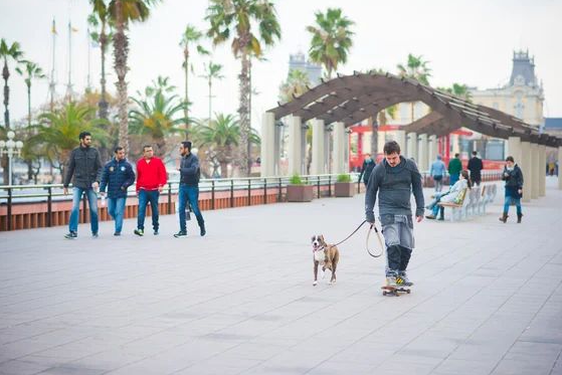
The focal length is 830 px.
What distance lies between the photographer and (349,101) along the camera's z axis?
35.8 meters

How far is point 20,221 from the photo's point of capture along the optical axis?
17536 mm

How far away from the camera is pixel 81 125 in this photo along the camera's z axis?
1897 inches

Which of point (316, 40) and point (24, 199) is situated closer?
point (24, 199)

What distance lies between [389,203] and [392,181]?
0.24m

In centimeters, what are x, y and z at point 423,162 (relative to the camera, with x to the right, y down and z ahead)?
(868, -153, 5022)

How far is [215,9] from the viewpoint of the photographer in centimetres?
4168

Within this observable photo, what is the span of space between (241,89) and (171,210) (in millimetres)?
20643

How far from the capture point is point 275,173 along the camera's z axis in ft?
111

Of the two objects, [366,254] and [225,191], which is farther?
[225,191]

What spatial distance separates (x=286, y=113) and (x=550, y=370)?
1104 inches

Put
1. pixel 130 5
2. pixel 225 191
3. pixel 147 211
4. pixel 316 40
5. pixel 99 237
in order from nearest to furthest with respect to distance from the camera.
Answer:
pixel 99 237 → pixel 147 211 → pixel 225 191 → pixel 130 5 → pixel 316 40

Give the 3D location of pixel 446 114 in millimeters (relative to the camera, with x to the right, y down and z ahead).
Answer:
(5897, -2609, 29377)

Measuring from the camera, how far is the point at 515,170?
1918cm

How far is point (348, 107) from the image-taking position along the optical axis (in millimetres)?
36128

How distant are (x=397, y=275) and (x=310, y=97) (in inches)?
936

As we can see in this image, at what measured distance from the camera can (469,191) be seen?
2057 centimetres

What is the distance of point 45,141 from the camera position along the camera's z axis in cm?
4744

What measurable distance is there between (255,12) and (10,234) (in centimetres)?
2707

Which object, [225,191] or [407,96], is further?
[407,96]

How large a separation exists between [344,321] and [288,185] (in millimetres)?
22683

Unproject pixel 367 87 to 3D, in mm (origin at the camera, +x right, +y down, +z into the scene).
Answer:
(3415, -3931, 32659)

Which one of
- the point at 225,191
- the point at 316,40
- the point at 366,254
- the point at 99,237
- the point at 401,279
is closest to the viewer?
the point at 401,279
